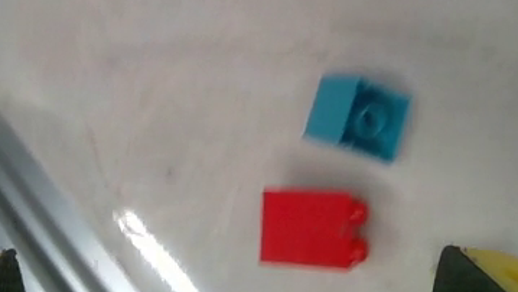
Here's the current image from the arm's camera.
**Question:** If the photo were rotated a quarter turn counterclockwise, would the small blue brick near (358, 113) end up nearer the top or bottom?
**Answer:** top

**Question:** Suppose the image is rotated 180 degrees. Which of the red brick near (313, 229) or the small blue brick near (358, 113) would end up nearer the bottom edge?
**Answer:** the small blue brick

**Question:** When adding a border on one side to centre the small blue brick near (358, 113), which side is left without a border, left or right?
**Answer:** left

